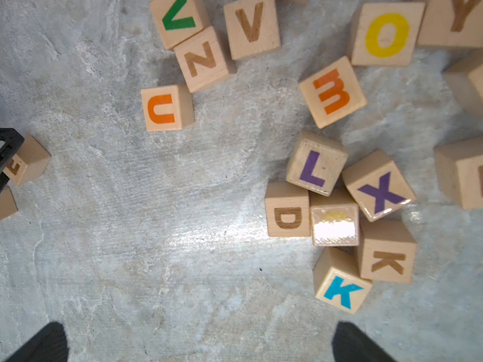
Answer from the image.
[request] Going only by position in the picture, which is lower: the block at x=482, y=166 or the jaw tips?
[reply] the jaw tips
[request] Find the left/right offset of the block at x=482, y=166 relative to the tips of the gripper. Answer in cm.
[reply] right by 15.4
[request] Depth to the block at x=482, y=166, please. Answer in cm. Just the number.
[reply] 15.6
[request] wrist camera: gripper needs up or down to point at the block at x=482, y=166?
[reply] up
